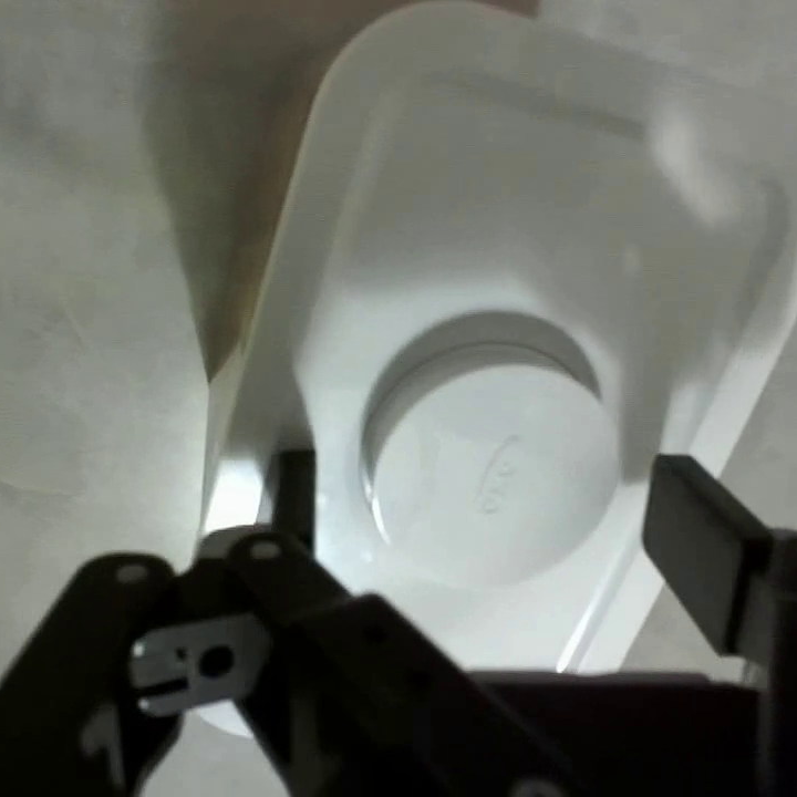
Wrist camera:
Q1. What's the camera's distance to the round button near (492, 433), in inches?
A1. Depth: 6.2 inches.

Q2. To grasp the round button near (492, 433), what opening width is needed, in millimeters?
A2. That'd be about 49 millimeters.

